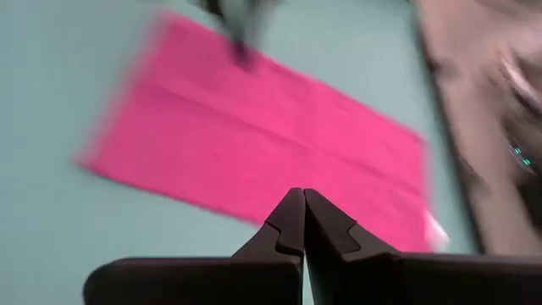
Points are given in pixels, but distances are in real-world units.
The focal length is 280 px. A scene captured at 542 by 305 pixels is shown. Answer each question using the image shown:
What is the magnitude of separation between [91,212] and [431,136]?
1.877 ft

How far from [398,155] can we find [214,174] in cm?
32.6

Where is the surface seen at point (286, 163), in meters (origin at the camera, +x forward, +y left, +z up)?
(0.363, -0.018, -0.013)

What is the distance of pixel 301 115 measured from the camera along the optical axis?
1.343ft

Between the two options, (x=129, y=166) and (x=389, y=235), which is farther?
(x=389, y=235)

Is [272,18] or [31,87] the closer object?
[31,87]

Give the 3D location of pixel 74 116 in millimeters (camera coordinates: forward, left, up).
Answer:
(276, 202, 38)

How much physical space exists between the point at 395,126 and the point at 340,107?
0.126 metres

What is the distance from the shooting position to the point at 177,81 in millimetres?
342

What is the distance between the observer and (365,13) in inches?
24.04

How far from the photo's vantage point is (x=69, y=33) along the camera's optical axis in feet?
0.996

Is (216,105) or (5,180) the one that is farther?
(216,105)

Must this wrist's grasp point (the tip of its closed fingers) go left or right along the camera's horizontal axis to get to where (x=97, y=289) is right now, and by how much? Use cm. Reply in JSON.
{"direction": "left", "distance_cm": 3.3}

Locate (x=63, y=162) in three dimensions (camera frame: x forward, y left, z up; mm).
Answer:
(257, 199, -8)

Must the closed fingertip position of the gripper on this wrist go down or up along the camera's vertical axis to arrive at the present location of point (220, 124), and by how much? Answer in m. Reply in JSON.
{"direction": "up", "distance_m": 0.056}

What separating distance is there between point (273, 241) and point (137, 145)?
10.63 inches

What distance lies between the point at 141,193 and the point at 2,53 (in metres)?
0.191

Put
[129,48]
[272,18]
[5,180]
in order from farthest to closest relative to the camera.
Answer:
[272,18] > [129,48] > [5,180]

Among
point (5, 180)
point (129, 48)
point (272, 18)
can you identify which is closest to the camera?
point (5, 180)

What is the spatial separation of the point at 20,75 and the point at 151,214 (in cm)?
18.7

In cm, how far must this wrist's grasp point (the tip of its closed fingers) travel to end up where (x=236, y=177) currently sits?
22.3

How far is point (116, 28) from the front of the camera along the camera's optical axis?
33.1cm

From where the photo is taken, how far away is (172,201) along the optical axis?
0.289m

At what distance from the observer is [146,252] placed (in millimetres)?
261

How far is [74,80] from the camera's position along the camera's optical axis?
0.288 meters

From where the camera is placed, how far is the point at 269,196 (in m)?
0.334

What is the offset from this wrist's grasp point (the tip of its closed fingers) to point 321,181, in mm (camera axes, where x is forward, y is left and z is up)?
(268, -56, -20)
